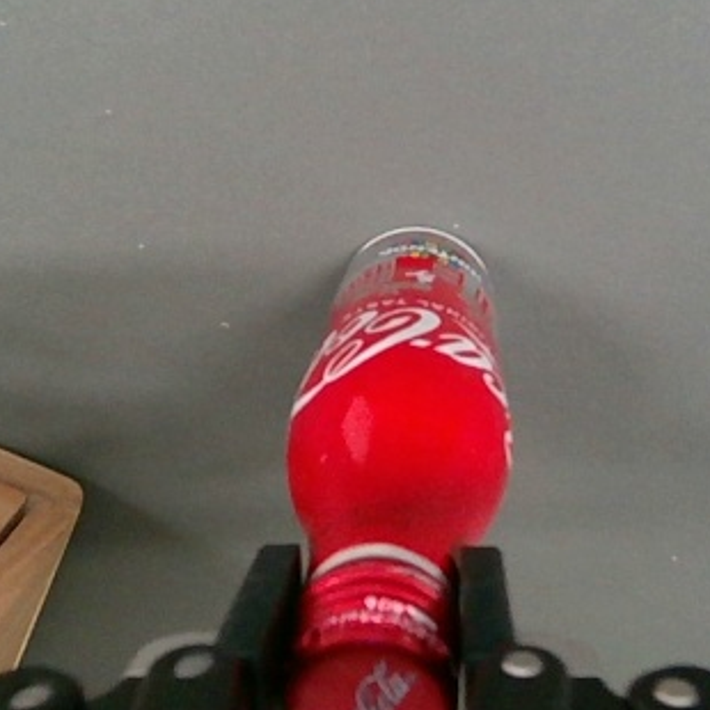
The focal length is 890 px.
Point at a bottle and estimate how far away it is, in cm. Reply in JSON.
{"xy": [399, 417], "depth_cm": 17.7}
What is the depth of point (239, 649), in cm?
11.6
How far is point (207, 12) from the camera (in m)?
0.28
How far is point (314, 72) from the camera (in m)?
0.28
